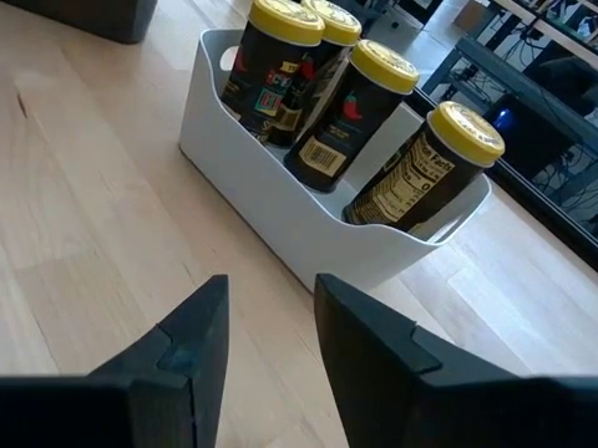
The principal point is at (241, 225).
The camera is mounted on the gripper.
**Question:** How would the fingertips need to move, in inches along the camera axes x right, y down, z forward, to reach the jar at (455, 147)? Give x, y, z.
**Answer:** (4.6, -2.5, 5.1)

